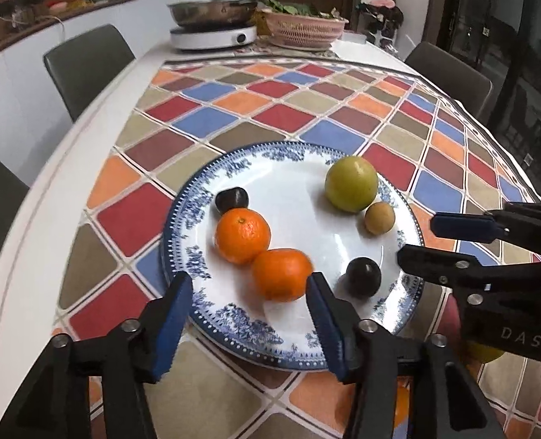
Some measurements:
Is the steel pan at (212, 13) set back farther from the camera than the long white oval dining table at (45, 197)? yes
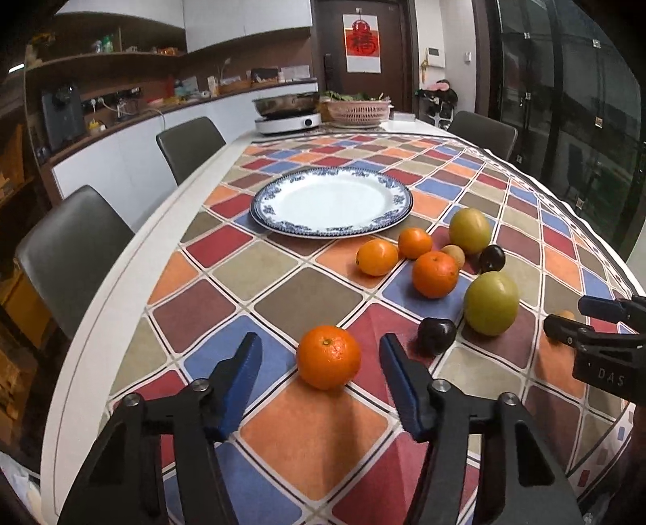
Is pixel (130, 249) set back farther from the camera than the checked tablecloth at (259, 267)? yes
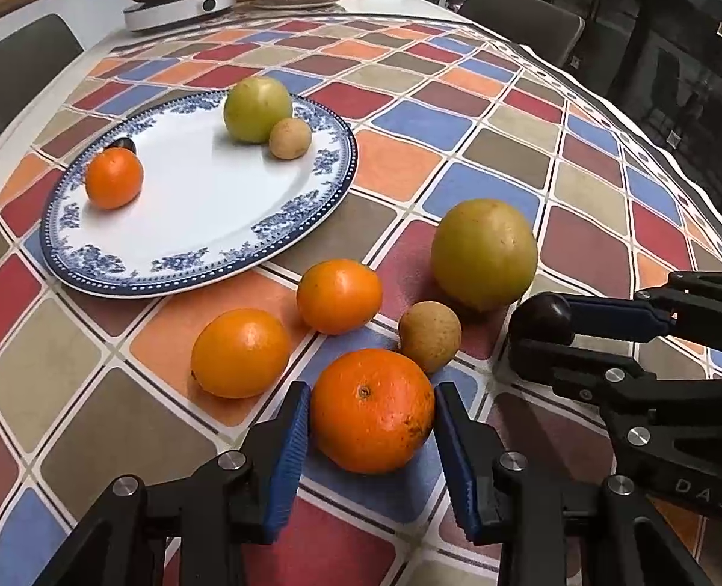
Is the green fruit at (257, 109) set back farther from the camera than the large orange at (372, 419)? yes
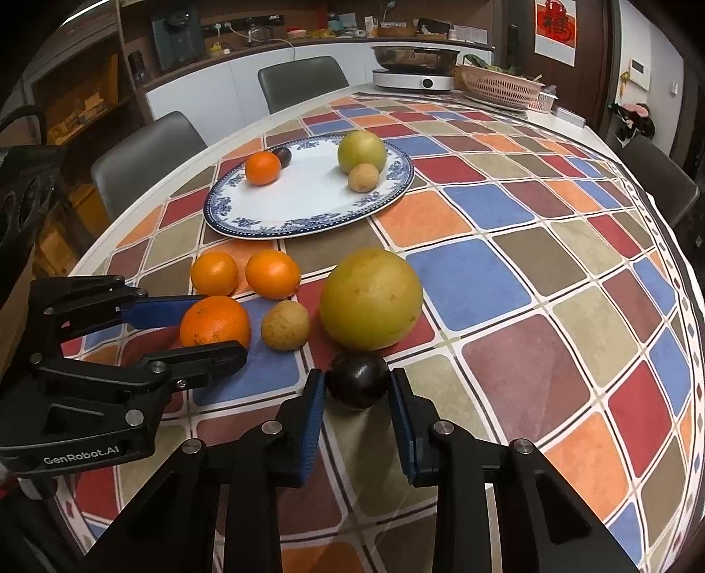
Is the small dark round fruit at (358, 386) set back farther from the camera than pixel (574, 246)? no
